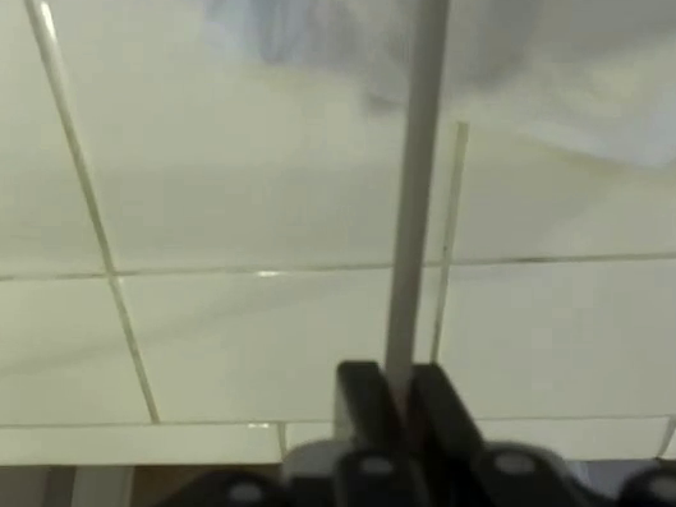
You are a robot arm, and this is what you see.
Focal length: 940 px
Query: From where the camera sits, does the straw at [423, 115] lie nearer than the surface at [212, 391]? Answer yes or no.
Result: Yes.
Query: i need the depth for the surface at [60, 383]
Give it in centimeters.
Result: 36.3 cm.
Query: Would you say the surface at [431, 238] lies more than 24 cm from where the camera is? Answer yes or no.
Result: Yes.
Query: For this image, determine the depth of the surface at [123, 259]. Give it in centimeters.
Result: 30.9 cm.
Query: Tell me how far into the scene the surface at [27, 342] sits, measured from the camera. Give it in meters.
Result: 0.342 m.
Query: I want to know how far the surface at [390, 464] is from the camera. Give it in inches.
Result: 5.0 in.
